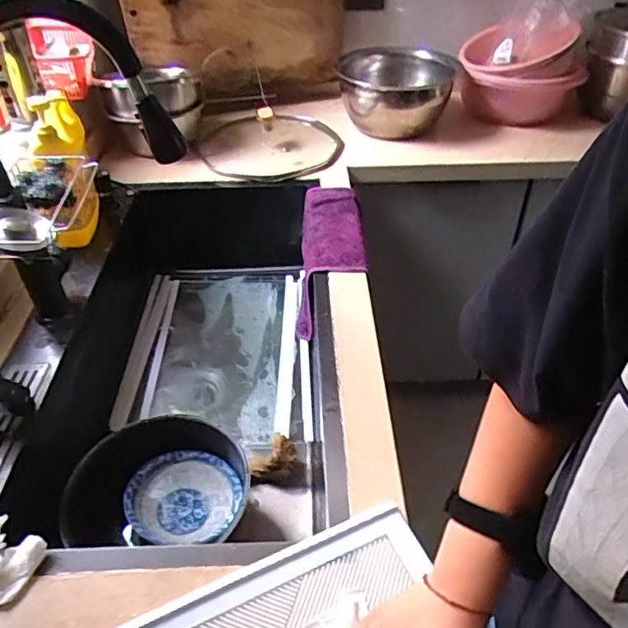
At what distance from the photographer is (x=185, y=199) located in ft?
3.667

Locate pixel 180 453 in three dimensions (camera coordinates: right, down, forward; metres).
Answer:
(-0.195, 0.205, 0.794)

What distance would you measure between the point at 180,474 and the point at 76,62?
855 mm

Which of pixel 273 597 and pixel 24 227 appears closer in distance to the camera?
pixel 273 597

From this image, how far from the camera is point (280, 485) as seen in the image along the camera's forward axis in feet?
2.717

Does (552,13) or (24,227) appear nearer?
(24,227)

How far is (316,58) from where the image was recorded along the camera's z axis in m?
1.493

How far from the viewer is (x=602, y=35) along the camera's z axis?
1.322 m

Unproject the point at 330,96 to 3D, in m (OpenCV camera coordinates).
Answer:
(0.048, -0.615, 1.530)

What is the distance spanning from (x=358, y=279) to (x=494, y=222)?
0.571 m

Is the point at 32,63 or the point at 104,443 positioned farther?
the point at 32,63

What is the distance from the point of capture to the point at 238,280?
1171 millimetres

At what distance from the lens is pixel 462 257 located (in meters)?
1.305

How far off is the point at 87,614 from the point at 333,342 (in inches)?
16.64

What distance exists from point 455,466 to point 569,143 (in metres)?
0.860

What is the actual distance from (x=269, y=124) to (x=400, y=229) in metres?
0.391

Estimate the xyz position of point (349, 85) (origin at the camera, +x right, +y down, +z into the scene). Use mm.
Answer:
(82, -534, 1263)

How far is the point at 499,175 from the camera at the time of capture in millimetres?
1244

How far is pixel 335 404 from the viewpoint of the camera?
0.671m

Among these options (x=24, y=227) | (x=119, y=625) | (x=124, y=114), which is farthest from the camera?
(x=124, y=114)

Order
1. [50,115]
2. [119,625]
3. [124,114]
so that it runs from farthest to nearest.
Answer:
[124,114], [50,115], [119,625]

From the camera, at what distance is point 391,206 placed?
1251mm

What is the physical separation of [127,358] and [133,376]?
0.137 feet
